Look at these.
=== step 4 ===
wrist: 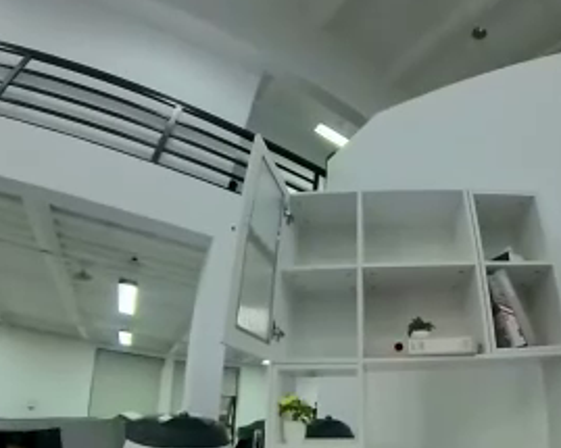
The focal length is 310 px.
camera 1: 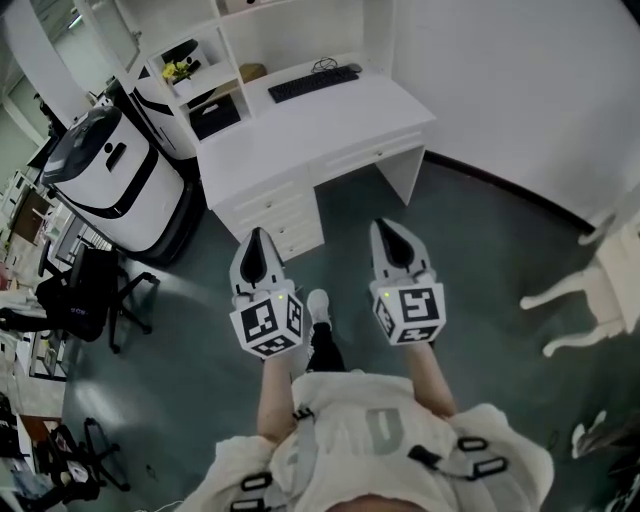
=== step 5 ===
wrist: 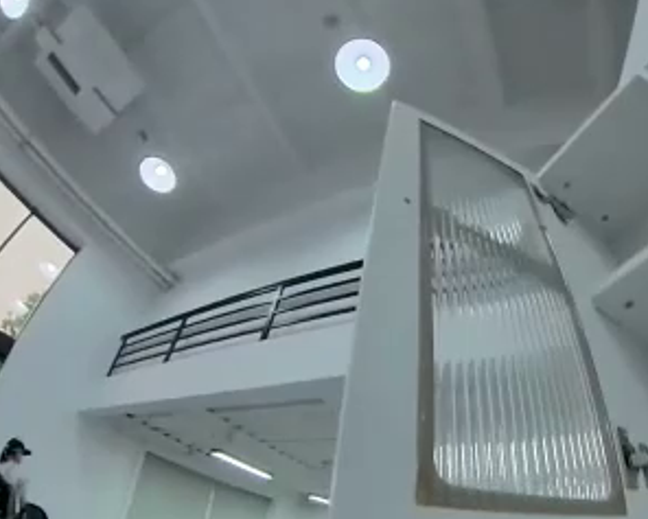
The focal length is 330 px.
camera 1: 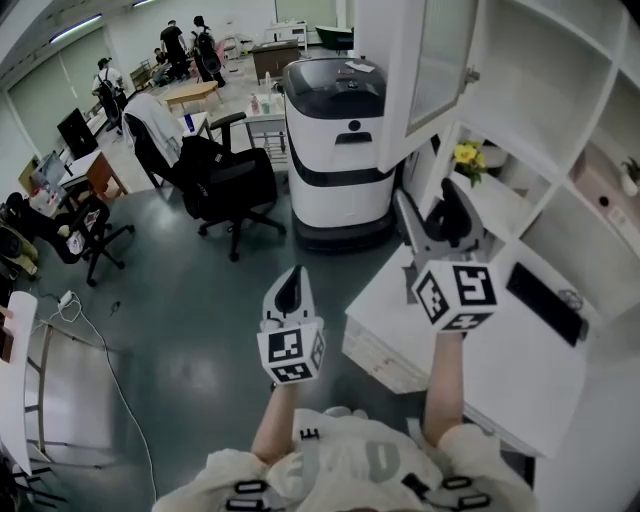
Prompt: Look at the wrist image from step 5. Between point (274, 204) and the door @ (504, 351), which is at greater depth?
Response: The more distant is point (274, 204).

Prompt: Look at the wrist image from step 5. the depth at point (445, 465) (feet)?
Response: Depth: 0.5 ft.

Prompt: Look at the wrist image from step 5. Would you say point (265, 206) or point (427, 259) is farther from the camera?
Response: Point (265, 206) is further.

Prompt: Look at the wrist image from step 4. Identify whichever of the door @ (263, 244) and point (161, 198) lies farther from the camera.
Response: I think point (161, 198).

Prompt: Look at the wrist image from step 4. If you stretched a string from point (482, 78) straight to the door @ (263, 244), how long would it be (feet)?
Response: Just about 6.7 ft.

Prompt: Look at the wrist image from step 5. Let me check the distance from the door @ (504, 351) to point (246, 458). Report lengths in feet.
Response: Approximately 17.0 ft.

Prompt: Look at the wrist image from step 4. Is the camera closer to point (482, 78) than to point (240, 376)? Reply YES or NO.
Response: YES

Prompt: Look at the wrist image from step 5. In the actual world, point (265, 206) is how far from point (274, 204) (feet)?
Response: Looks like 0.5 ft.

